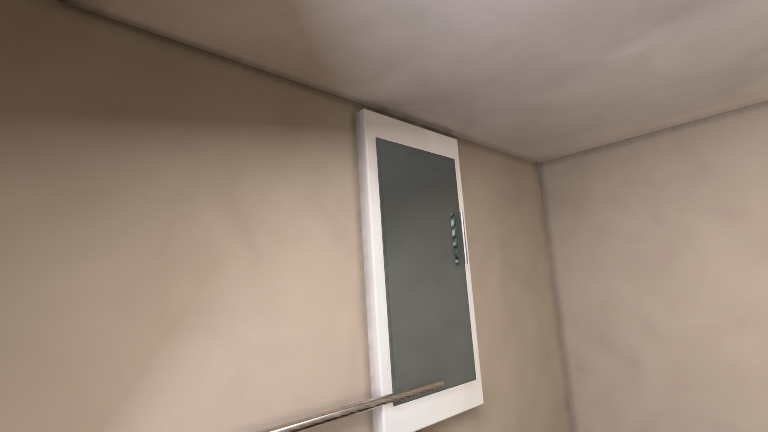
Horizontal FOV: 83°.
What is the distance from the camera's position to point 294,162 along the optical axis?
62.10 inches

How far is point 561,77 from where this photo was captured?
175.9 centimetres

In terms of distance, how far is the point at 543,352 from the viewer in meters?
2.606

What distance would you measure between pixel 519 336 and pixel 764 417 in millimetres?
1149

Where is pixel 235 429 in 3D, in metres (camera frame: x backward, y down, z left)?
(-1.267, 0.624, 0.434)

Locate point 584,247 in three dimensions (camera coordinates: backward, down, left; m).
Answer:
(-2.720, 0.198, -1.257)

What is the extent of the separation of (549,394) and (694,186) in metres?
1.418

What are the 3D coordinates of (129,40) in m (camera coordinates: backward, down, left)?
(-1.249, -0.505, 0.733)

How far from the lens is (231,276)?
4.391 feet

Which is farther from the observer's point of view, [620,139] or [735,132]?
[620,139]

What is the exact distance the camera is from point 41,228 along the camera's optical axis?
3.389 feet

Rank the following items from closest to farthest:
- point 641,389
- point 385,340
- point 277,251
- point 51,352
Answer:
point 51,352 → point 277,251 → point 385,340 → point 641,389

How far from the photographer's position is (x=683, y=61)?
1695 mm

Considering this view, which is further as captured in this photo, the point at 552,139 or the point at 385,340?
the point at 552,139

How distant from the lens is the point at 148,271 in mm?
1178

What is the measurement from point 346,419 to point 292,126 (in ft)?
3.525

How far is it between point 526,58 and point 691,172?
1.411 meters

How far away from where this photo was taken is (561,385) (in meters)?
2.691

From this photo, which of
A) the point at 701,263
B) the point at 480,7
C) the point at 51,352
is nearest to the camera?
the point at 51,352

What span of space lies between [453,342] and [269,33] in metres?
1.433

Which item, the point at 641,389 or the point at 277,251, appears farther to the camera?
the point at 641,389

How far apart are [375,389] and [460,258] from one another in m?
0.748

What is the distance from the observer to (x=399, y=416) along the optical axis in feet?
5.375
